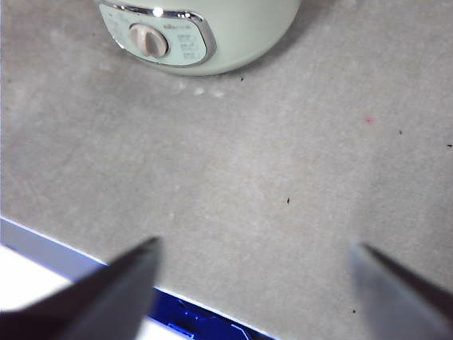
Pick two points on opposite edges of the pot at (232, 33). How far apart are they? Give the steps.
True size ~ 19.5 cm
Edges: (108, 30), (286, 30)
Size in pixels = 286 - 108 = 178 px
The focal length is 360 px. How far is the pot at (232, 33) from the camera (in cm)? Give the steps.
Depth = focal length * true size / size in pixels = 360 * 19.5 / 178 = 39.4 cm
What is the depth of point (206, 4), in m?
0.333
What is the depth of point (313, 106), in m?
0.422
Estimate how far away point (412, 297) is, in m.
0.090
